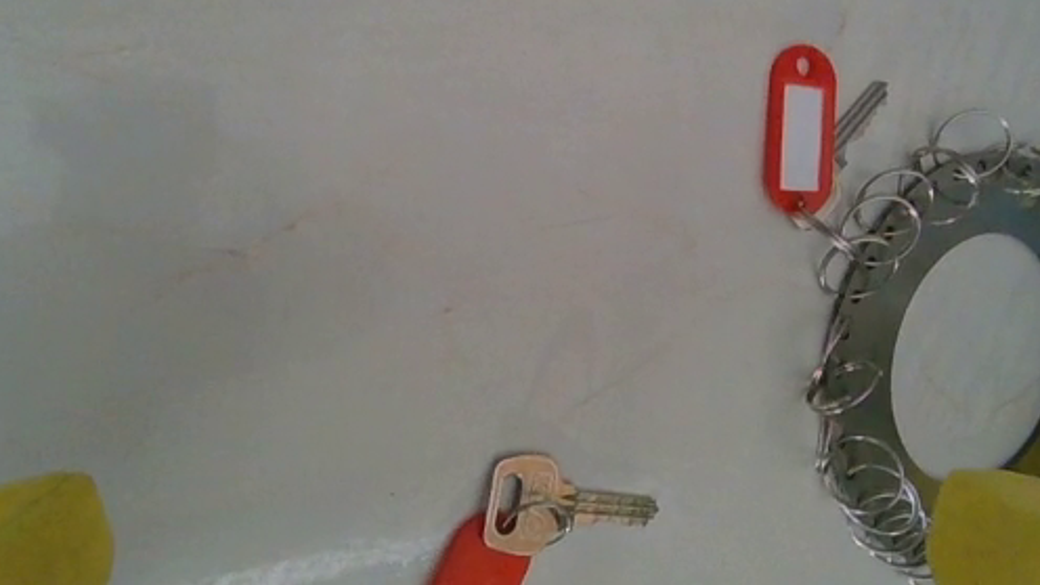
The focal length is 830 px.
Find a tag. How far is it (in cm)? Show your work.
Pixel: (799, 128)
Endpoints: (797, 210), (802, 45)
Size in the image = √((802 − 797)² + (210 − 45)²) = 165 px
Real size ≈ 4.7 cm
Distance from the camera = focal length × real size ÷ size in the image = 830 × 4.7 ÷ 165 = 23.6 cm
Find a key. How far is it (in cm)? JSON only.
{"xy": [533, 510], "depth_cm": 20.7}
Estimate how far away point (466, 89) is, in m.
0.194
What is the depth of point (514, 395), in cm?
20.7
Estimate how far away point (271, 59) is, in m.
0.176
